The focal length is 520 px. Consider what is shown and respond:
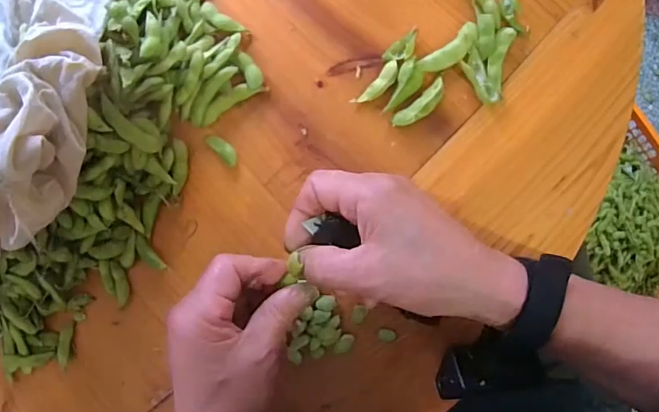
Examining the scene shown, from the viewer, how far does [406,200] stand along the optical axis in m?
0.276

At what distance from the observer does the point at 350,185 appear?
28.5 cm

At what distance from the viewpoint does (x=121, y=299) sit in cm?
36.7

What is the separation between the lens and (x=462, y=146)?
13.60 inches

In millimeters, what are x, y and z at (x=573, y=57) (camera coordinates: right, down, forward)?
(182, -104, 336)

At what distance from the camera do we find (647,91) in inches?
40.63

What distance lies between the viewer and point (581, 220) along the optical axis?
0.333 m

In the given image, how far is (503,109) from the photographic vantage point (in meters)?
0.342

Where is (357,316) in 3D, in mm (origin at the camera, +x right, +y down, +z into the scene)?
(19, 76, 347)

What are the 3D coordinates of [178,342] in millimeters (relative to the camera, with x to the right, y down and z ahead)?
(-83, 78, 272)

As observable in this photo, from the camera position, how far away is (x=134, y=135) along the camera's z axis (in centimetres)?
33.9

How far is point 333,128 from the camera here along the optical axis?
360mm
